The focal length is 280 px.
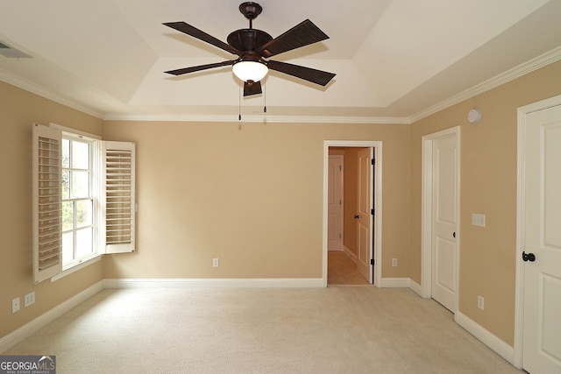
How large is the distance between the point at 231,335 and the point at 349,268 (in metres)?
2.92

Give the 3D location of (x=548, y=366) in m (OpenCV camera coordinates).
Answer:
(2.04, 1.37, 2.15)

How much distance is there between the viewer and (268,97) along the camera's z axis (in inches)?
141

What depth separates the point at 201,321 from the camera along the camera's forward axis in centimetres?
321

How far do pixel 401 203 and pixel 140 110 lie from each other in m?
3.98

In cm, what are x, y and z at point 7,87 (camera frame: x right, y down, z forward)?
(-252, -92, 261)

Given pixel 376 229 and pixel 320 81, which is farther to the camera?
pixel 376 229

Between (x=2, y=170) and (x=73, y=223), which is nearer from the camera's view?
(x=2, y=170)

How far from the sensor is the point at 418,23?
7.25 feet

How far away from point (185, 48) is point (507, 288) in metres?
3.89

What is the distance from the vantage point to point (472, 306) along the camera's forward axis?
2949 mm

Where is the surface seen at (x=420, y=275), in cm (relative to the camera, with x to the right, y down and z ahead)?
(196, 124, 396)

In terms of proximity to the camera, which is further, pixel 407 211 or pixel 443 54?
pixel 407 211

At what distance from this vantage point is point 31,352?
259 centimetres

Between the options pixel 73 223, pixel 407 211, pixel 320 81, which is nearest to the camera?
pixel 320 81

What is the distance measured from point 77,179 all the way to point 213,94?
2.09 meters

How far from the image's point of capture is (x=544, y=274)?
2.21 metres

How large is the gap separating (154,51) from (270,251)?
9.77 feet

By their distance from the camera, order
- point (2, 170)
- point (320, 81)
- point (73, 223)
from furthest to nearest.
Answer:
point (73, 223)
point (2, 170)
point (320, 81)

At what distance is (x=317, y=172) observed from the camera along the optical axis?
4.27 meters

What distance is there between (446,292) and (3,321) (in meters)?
4.68

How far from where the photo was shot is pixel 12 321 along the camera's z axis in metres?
2.68

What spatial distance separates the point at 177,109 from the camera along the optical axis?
12.6 ft
